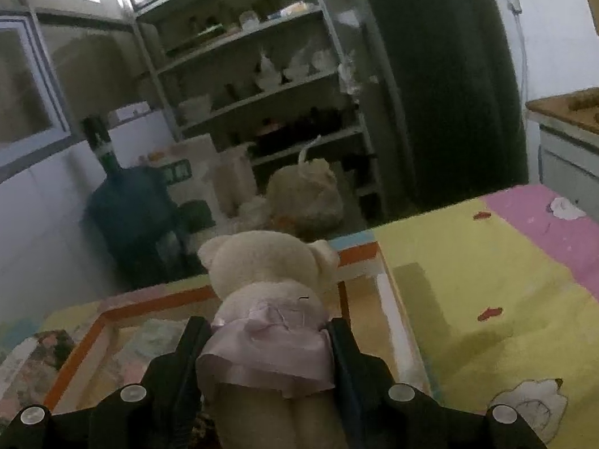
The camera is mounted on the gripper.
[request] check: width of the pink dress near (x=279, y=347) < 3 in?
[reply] yes
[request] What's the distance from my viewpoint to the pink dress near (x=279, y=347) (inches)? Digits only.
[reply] 3.6
